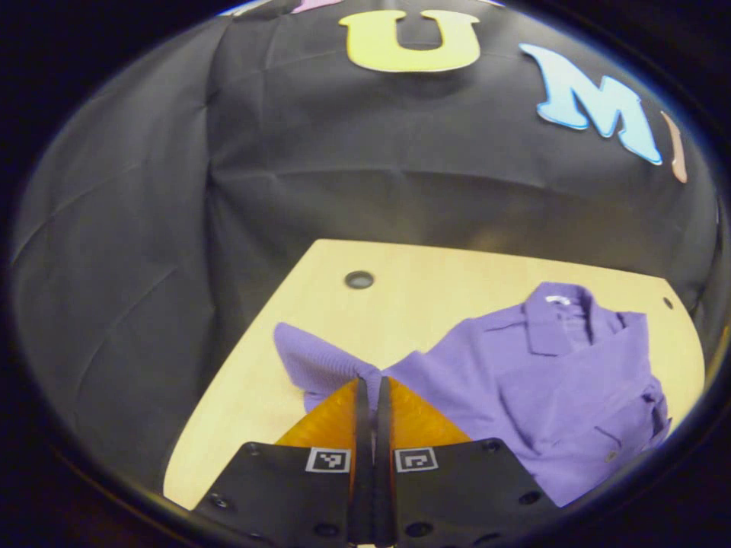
Guess how far the purple collared shirt at x=555, y=380 is from the lens.
a) 213 mm
b) 373 mm
a
Compare the wooden table at x=419, y=274 with the purple sleeve at x=316, y=363: which one is closer to the camera?
a) the wooden table
b) the purple sleeve
b
Work out which of the point at x=521, y=387 and the point at x=300, y=234 is closer to the camera.
a) the point at x=300, y=234
b) the point at x=521, y=387
b
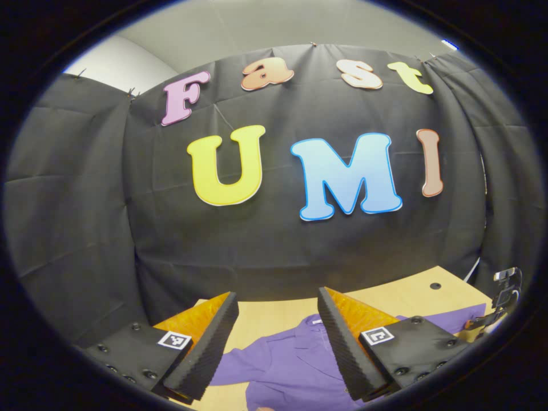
Guess how far the black cloth wall at x=274, y=240 is from the lens.
a) 723 mm
b) 1013 mm
c) 1419 mm
d) 1987 mm
a
Work out which of the light wooden table at x=410, y=294 and the point at x=168, y=297 is closer to the camera.
a) the point at x=168, y=297
b) the light wooden table at x=410, y=294
b
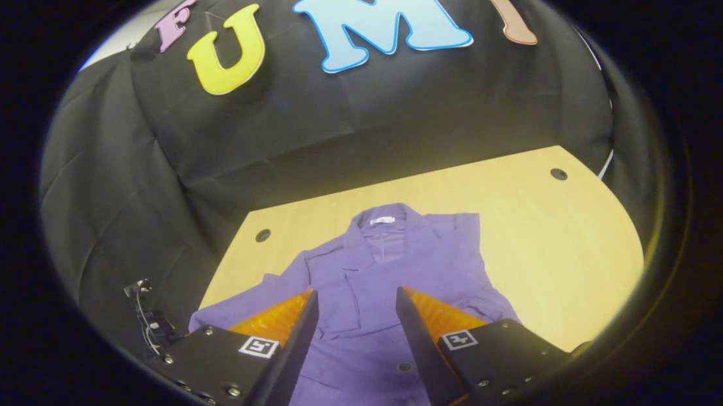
Guess how far the point at x=254, y=228 is from the lens.
a) 173 mm
b) 1170 mm
c) 327 mm
d) 619 mm
d
Work out which of the point at x=314, y=264 and the point at x=275, y=297 is closer to the camera.
a) the point at x=275, y=297
b) the point at x=314, y=264
a
